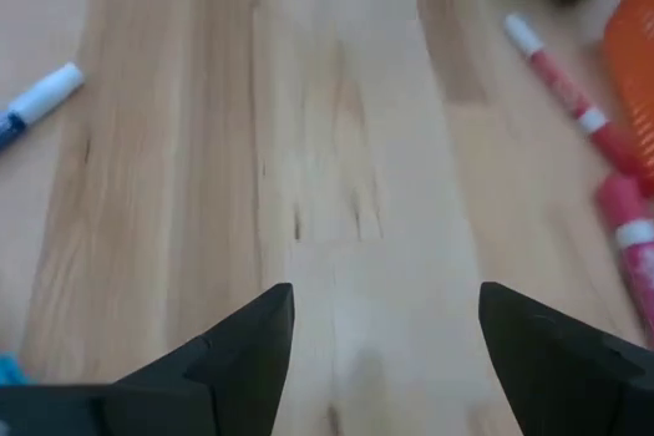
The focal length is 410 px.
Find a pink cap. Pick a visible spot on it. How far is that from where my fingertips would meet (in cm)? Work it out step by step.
Where the fingertips would meet: pixel (386, 295), depth: about 10.9 cm
Pink cap: pixel (618, 197), depth: about 20.3 cm
Ahead = object depth - fingertip depth = 20.3 - 10.9 = 9.4 cm
Right of the fingertips: about 12.7 cm
Down from the fingertips: about -3.3 cm
Distance = sqrt(ahead^2 + right^2 + down^2) = sqrt(9.4^2 + 12.7^2 + (-3.3)^2) = 16.1 cm
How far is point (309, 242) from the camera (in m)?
0.170
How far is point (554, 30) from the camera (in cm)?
26.9
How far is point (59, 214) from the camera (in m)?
0.151
